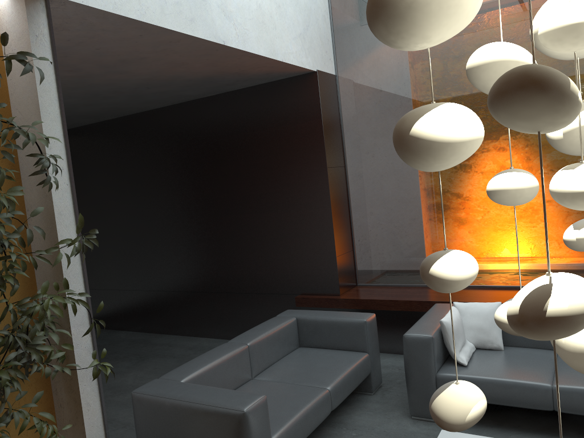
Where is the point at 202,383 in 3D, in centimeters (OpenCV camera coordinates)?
(-61, 113, 346)

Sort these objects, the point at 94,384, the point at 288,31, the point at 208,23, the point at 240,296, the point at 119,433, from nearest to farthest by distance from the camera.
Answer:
the point at 94,384 < the point at 208,23 < the point at 119,433 < the point at 288,31 < the point at 240,296

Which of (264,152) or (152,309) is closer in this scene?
(264,152)

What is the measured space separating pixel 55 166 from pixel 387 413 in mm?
2997

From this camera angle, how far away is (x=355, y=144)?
18.6 ft

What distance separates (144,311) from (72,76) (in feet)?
12.0

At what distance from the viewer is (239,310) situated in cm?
619

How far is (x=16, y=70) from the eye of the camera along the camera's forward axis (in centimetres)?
267

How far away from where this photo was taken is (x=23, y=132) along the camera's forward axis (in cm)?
233

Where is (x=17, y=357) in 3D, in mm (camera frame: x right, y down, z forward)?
(-1269, 642, 2337)

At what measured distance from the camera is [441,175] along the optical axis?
17.2 feet

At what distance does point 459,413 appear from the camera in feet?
2.27

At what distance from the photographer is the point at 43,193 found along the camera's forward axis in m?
2.68

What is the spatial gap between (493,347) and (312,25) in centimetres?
357

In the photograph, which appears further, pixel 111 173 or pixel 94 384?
pixel 111 173

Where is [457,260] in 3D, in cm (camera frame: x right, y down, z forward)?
(22, 6, 68)

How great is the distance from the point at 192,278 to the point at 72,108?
8.19 ft

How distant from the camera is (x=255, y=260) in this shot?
235 inches

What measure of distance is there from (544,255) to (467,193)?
0.92 meters

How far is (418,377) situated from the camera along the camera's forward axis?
373 cm

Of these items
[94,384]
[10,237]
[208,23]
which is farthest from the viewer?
[208,23]

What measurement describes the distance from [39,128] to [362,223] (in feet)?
12.5
